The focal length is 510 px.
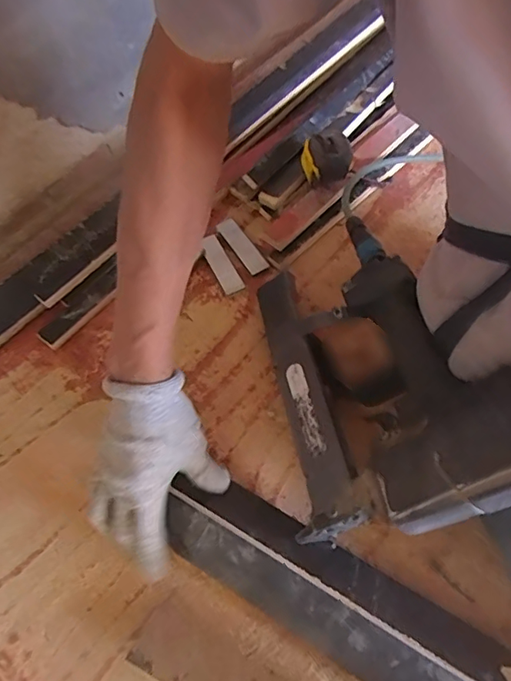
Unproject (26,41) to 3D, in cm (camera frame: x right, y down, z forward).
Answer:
(-27.2, -35.6, 61.2)

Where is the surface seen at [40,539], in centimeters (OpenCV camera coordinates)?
(-21.3, 19.8, 50.9)

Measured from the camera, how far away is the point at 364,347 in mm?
582

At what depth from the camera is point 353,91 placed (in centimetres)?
78.6

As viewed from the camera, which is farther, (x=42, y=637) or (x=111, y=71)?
(x=111, y=71)

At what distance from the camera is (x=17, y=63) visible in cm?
61.2

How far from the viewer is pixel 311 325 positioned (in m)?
0.55

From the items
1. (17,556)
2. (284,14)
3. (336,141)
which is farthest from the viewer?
(336,141)

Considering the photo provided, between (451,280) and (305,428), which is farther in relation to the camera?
(305,428)

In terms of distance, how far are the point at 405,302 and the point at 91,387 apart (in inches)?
14.27

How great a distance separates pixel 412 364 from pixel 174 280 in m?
0.24

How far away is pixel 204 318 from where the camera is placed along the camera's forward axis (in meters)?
0.64

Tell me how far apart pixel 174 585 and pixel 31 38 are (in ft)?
2.09

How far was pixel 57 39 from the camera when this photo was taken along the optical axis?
64.2 cm

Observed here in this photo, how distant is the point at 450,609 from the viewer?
46.3cm

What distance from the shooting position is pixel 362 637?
429mm

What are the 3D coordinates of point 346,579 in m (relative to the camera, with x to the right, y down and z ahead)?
(0.083, 0.218, 0.467)

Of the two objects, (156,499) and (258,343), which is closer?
(156,499)

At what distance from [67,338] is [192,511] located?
275 mm

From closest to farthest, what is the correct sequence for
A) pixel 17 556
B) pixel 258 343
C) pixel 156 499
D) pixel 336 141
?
pixel 156 499, pixel 17 556, pixel 258 343, pixel 336 141

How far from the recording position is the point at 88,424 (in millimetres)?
572

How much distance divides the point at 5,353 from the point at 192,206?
0.35 meters

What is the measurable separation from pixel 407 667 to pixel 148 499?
0.25 m
